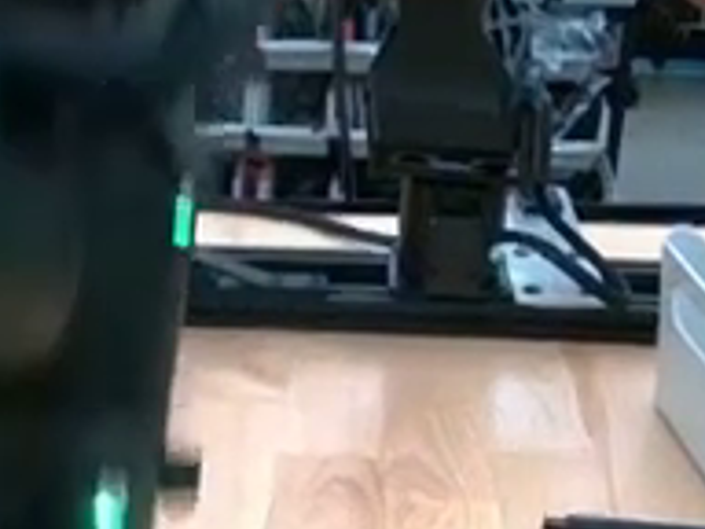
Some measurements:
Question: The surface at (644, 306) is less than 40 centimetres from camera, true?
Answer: no

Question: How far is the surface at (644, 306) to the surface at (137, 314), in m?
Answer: Roughly 0.476 metres in a straight line.

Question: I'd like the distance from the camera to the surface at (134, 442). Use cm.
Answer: I'd say 20.7 centimetres.

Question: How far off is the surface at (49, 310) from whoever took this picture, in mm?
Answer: That's 175 millimetres.

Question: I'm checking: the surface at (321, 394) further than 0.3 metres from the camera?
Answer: yes

